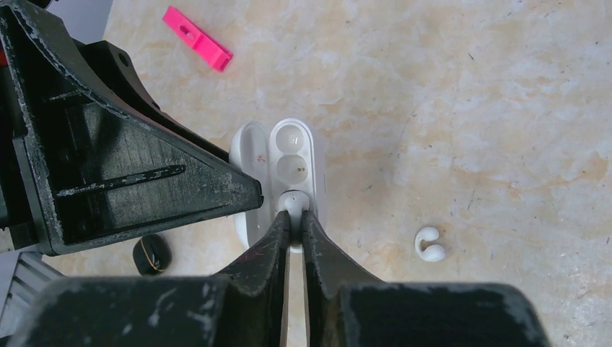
To look directly at the white earbud at (x=434, y=253), should a person sharing the camera's viewpoint turn left or right?
Answer: Right
On the horizontal interval spanning the centers of the white earbud at (x=434, y=253) and the pink block at (x=200, y=43), which end, right or left, is the pink block at (x=200, y=43) at?
Answer: Left
Which thirds line would the pink block at (x=200, y=43) have to cross the centre of the frame to reach: left or right?
Answer: Right
